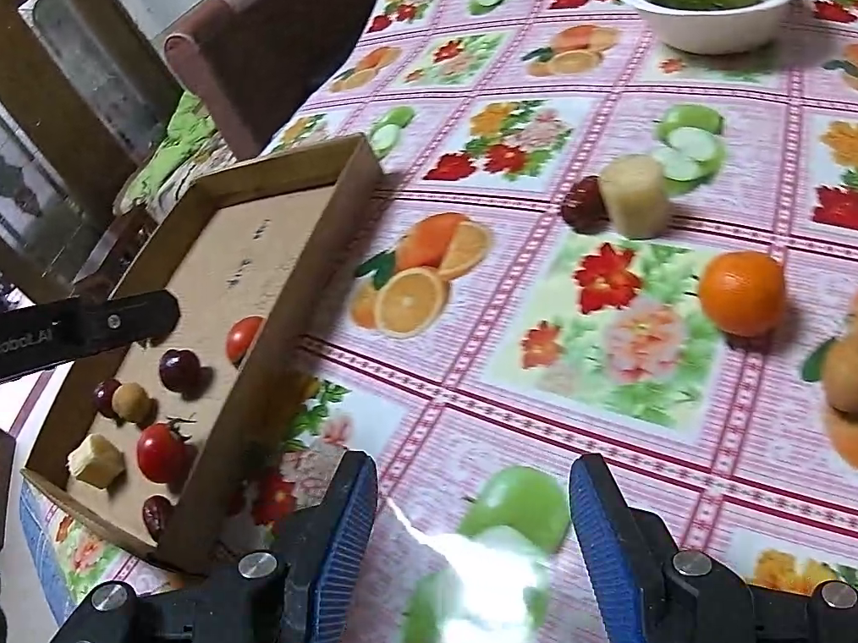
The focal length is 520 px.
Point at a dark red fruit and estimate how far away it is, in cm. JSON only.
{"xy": [583, 206], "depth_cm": 25.3}
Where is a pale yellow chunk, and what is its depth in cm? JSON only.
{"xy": [635, 185], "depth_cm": 22.4}
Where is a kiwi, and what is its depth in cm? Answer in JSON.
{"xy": [854, 377], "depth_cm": 14.3}
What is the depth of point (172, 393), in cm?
30.3
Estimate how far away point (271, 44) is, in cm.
126.6
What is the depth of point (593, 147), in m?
0.30
